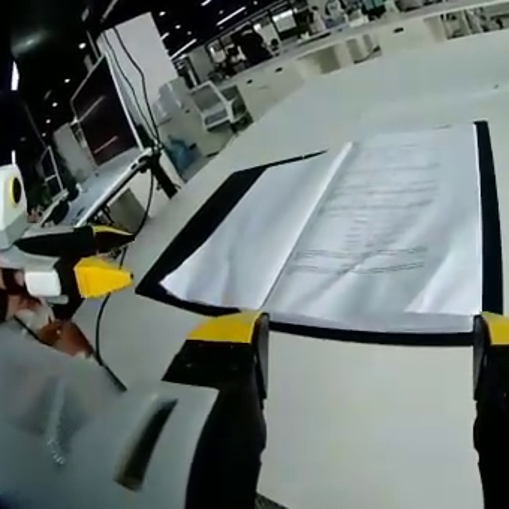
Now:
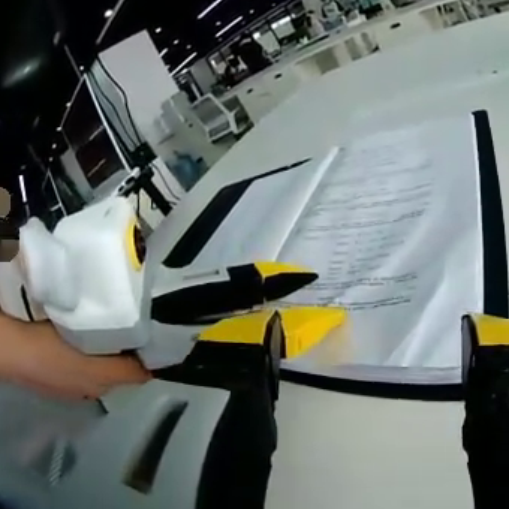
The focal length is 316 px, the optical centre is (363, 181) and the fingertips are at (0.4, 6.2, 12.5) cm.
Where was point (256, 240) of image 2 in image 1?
[278, 219]
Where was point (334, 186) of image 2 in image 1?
[350, 175]
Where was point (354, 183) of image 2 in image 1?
[368, 173]
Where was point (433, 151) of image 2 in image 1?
[439, 153]
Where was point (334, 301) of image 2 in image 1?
[354, 267]
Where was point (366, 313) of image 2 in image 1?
[384, 276]
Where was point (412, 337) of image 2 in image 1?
[424, 294]
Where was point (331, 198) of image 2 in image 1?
[348, 184]
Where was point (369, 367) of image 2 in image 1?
[382, 319]
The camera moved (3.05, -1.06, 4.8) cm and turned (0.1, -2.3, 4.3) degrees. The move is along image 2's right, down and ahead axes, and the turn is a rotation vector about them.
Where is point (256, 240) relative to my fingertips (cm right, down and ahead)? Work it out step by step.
In image 1: (278, 219)
Lens distortion: small
Corrected for the turn = (278, 219) rotated by (-0.1, 2.3, -4.3) degrees = (295, 225)
Disparity in x = 295 - 256 = 39 px
Pixels from centre = 295 - 363 = -68 px
Depth = (focal length * move right - pixels from centre * move ahead) / disparity = (316 * 3.05 - (-68) * 4.8) / 39 = (963.8 - (-326.4)) / 39 = 1290.2 / 39 = 33.1 cm
Right of the camera: about -11.8 cm
Down from the camera: about 6.5 cm
Offset = (right, down, depth) - fingertips = (-11.8, 6.5, 33.1) - (0.4, 6.2, 12.5) = (-12.2, 0.3, 20.6) cm
Between the fingers? no
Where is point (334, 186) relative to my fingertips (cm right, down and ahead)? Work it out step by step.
In image 1: (350, 175)
Lens distortion: small
Corrected for the turn = (350, 175) rotated by (-0.1, 2.3, -4.3) degrees = (362, 176)
Disparity in x = 362 - 334 = 28 px
Pixels from centre = 362 - 363 = -1 px
Depth = (focal length * move right - pixels from centre * move ahead) / disparity = (316 * 3.05 - (-1) * 4.8) / 28 = (963.8 - (-4.8)) / 28 = 968.6 / 28 = 34.6 cm
Right of the camera = (x - centre x) * depth / focal length = (334 - 363) * 34.6 / 316 = -3.2 cm
Down from the camera = (y - centre y) * depth / focal length = (186 - 181) * 34.6 / 316 = 0.5 cm
Offset = (right, down, depth) - fingertips = (-3.2, 0.5, 34.6) - (0.4, 6.2, 12.5) = (-3.6, -5.7, 22.1) cm
Between the fingers? no
